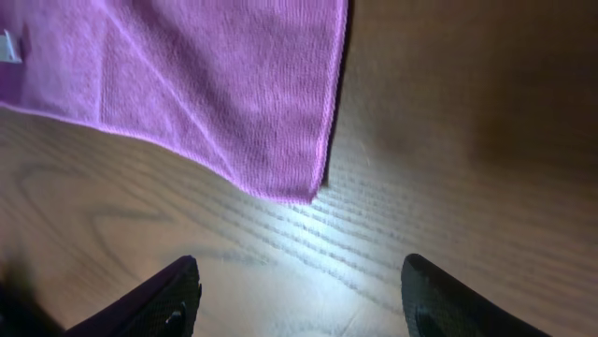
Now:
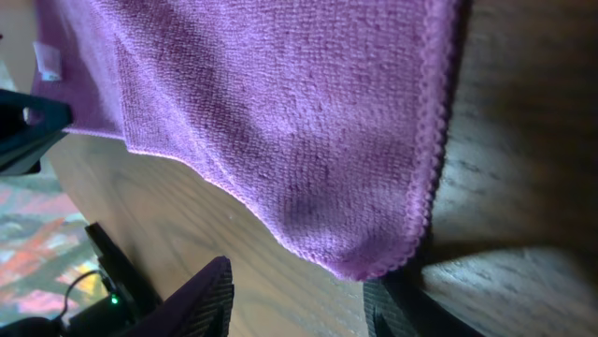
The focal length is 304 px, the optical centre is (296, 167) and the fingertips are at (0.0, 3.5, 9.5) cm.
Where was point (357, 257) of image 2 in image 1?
[289, 186]
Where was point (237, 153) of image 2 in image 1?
[221, 121]
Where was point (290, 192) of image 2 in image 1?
[253, 145]
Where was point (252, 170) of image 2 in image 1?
[231, 132]
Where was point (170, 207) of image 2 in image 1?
[112, 188]
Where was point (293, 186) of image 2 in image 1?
[256, 142]
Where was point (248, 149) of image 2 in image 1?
[228, 119]
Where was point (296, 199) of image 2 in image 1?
[256, 150]
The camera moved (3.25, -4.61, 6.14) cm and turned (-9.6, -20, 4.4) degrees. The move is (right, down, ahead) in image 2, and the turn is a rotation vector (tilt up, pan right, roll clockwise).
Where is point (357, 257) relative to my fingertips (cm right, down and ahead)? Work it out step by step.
In image 1: (289, 186)
Lens distortion: small
With the camera's turn undone = (289, 186) rotated by (9.6, 20, -4.4) degrees = (399, 130)
Parallax in y = 130 - 257 = -127 px
Pixels from centre = 130 - 167 = -37 px
Depth = (focal length * move down - pixels from centre * move ahead) / parallax = (304 * (-4.61) - (-37) * 6.14) / (-127) = (-1401.44 - (-227.18)) / (-127) = -1174.26 / (-127) = 9.2 cm
Right of the camera = (x - centre x) * depth / focal length = (357 - 296) * 9.2 / 304 = 1.8 cm
Down from the camera = (y - centre y) * depth / focal length = (257 - 167) * 9.2 / 304 = 2.7 cm
Offset = (right, down, depth) - fingertips = (1.8, 2.7, 9.2) - (0.0, 3.5, 9.5) = (1.8, -0.8, -0.3) cm
Is that point where the fingertips would close? yes
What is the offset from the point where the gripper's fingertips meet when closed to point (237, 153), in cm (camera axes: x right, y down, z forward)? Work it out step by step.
In image 1: (221, 121)
Lens distortion: small
With the camera's turn undone = (221, 121) rotated by (9.6, 20, -4.4) degrees = (323, 70)
Parallax in x = 323 - 237 = 86 px
Pixels from centre = 323 - 296 = 27 px
Depth = (focal length * move right - pixels from centre * move ahead) / parallax = (304 * 3.25 - 27 * 6.14) / 86 = (988 - 165.78) / 86 = 822.22 / 86 = 9.6 cm
Right of the camera = (x - centre x) * depth / focal length = (237 - 296) * 9.6 / 304 = -1.9 cm
Down from the camera = (y - centre y) * depth / focal length = (153 - 167) * 9.6 / 304 = -0.4 cm
Offset = (right, down, depth) - fingertips = (-1.9, -0.4, 9.6) - (0.0, 3.5, 9.5) = (-1.9, -3.9, 0.1) cm
Is that point where the fingertips would close? no
